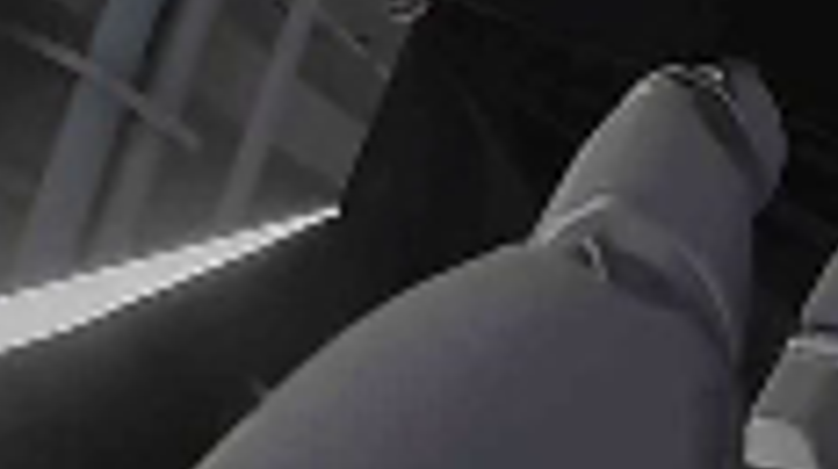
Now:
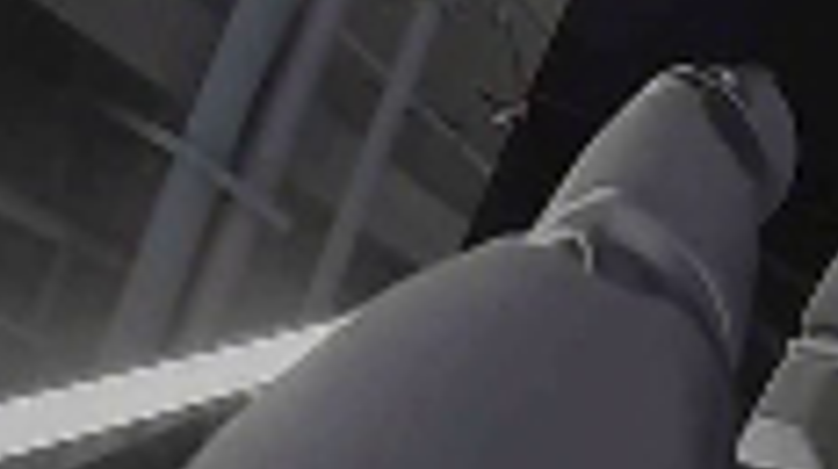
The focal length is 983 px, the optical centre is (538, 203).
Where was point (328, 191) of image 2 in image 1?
[235, 107]
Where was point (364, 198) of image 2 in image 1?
[273, 115]
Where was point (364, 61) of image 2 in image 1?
out of view
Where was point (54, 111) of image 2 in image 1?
out of view
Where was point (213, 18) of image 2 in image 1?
out of view
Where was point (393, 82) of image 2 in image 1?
out of view
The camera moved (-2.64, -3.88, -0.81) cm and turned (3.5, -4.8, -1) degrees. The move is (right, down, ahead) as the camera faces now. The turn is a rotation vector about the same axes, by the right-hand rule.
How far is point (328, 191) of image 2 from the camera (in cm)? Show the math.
In image 1: (235, 107)
Lens distortion: too large to triangulate
Depth ≈ 303.8 cm
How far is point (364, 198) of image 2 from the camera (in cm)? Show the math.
In image 1: (273, 115)
Lens distortion: too large to triangulate
Depth ≈ 313.2 cm
